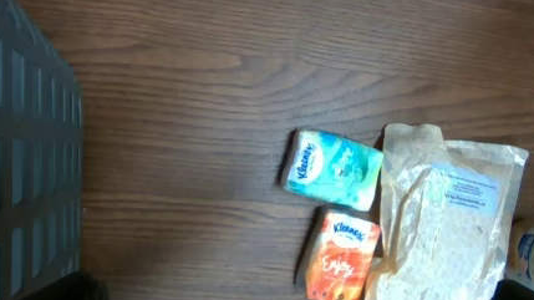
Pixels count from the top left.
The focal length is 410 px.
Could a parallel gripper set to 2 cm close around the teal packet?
Nope.
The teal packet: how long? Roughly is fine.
7 cm.
